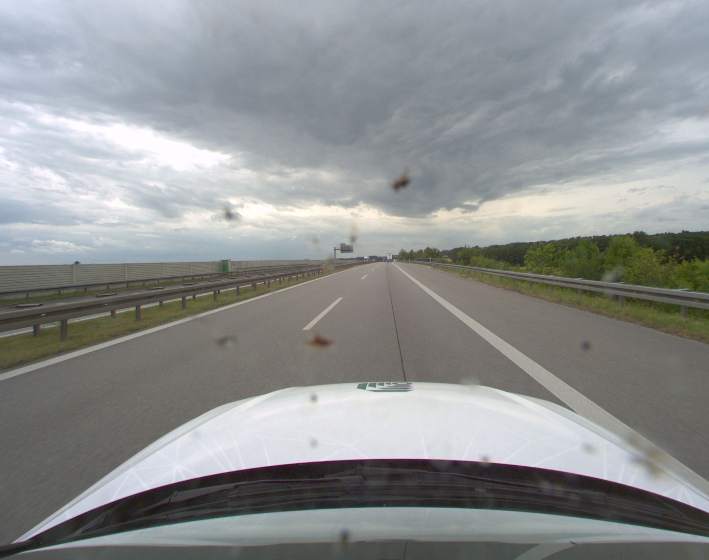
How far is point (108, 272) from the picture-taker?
3023 centimetres

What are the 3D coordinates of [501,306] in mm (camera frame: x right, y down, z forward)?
(4477, 774, 9921)

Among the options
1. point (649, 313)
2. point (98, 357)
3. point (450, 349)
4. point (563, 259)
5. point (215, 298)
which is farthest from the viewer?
point (563, 259)

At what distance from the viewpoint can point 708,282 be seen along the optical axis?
8.79 meters

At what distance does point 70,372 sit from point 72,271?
27.6 metres

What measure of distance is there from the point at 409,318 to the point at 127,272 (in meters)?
32.5

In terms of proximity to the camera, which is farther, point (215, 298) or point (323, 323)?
point (215, 298)

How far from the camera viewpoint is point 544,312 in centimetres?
857

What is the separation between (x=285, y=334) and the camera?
7069 mm

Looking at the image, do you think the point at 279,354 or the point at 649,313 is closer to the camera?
the point at 279,354

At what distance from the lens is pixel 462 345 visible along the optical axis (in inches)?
228

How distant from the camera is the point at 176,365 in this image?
5.30 metres

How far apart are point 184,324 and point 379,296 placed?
274 inches

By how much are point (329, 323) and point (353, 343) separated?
2177 mm

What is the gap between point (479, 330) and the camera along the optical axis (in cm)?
685

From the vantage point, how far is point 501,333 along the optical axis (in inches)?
255

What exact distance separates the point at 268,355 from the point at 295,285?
48.4 feet

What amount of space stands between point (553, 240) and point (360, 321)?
72.1ft

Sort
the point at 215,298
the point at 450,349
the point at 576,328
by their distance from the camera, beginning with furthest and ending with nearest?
the point at 215,298
the point at 576,328
the point at 450,349

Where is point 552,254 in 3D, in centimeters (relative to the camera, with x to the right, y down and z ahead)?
(1419, -178, 2292)

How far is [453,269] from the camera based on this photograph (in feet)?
106

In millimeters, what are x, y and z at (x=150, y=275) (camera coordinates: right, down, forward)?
(-20073, -566, 35118)

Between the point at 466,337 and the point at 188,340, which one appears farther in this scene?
the point at 188,340
